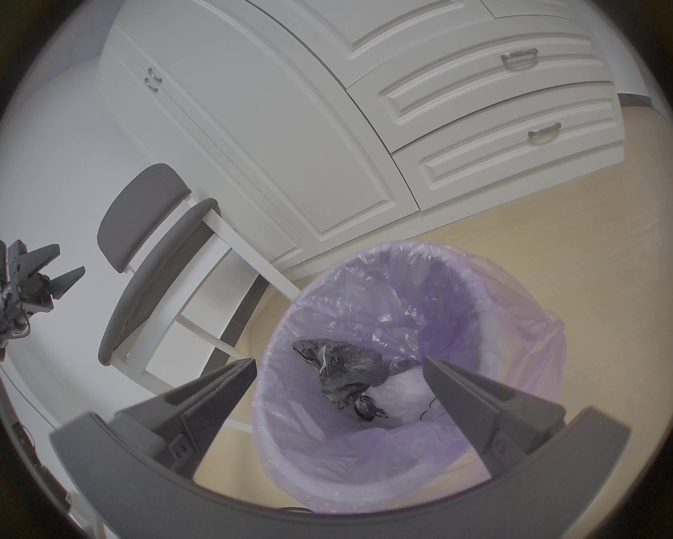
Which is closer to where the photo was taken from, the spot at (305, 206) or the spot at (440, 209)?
The spot at (440, 209)
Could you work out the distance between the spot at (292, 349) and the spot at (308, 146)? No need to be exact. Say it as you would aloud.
Forty-seven centimetres
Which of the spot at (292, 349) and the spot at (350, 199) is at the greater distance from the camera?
The spot at (350, 199)
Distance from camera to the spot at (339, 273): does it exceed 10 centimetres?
Yes
